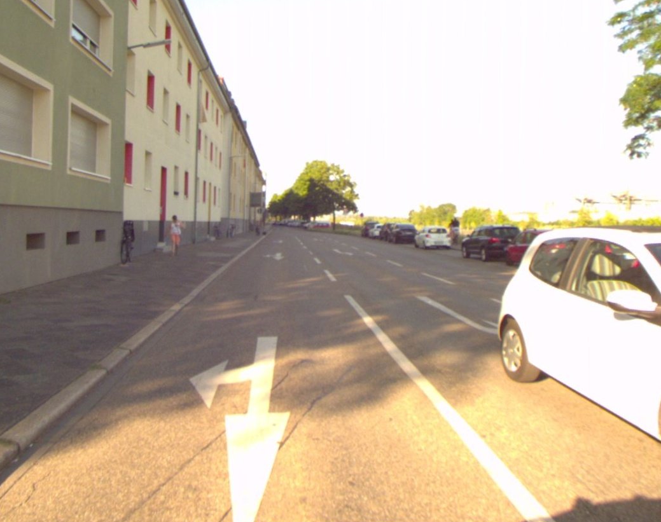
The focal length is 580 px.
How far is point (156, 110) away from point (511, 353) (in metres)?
19.3

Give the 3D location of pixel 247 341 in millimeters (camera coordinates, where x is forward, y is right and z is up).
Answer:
(7910, -1192, -1099)

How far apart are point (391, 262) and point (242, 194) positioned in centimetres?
4013

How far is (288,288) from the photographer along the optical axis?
1375 centimetres

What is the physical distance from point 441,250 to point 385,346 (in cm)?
2878

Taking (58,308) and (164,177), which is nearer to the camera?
(58,308)

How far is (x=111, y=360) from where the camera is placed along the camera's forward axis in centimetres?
654

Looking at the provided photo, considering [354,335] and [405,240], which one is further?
[405,240]

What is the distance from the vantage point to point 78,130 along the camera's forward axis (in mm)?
13591

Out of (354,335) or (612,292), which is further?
(354,335)

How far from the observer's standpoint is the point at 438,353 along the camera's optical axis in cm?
739

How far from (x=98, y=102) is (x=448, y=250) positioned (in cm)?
2595

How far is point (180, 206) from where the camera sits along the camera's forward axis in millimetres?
27273

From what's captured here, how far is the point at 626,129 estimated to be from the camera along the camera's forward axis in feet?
71.2

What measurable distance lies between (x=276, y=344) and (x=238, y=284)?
7.11 meters

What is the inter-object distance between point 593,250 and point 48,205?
10.0 metres

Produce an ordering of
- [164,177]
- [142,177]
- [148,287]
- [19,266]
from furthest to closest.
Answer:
[164,177], [142,177], [148,287], [19,266]

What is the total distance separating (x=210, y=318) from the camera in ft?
32.1

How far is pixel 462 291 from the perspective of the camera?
14305 mm

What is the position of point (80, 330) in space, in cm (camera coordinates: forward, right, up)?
(823, -371, -101)

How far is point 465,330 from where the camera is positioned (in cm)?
906

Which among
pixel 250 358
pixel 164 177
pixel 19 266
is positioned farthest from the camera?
pixel 164 177

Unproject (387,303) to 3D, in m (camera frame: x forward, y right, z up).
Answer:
(11.74, 1.04, -0.83)
